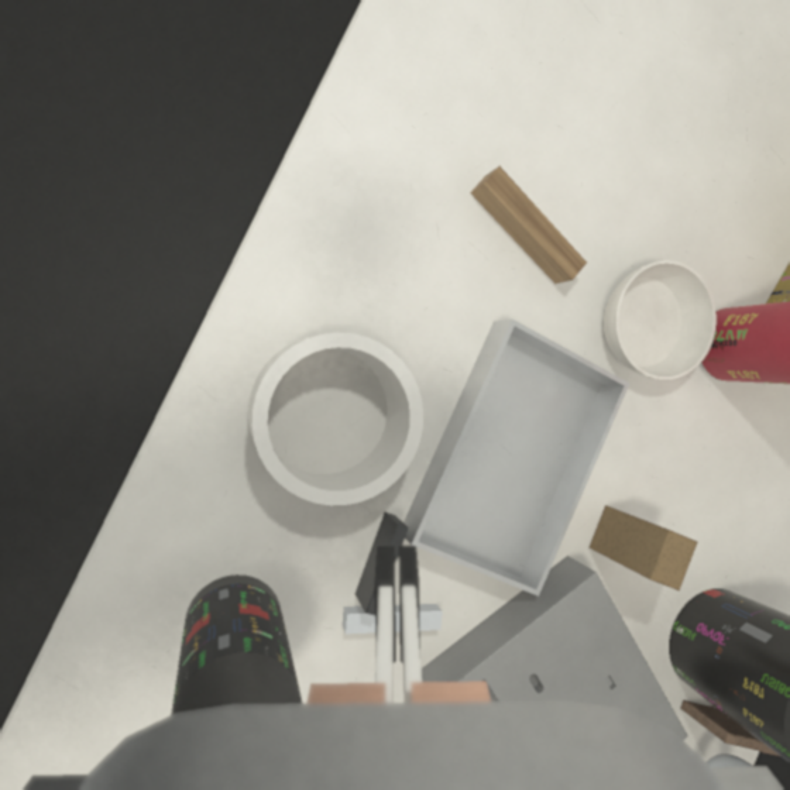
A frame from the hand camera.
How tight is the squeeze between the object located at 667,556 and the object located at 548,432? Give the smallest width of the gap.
38 millimetres
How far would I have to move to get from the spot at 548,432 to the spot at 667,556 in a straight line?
103 millimetres
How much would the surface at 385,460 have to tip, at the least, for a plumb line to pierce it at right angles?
89 deg
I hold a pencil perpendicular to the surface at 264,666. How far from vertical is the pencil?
89 deg
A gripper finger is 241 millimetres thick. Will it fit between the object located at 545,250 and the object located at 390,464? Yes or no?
no
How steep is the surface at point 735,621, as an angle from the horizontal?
88 deg
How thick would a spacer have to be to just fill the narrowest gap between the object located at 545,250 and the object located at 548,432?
42 millimetres
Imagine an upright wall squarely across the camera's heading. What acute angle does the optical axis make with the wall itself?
16 deg
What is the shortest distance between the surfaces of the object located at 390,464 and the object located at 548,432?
29 millimetres
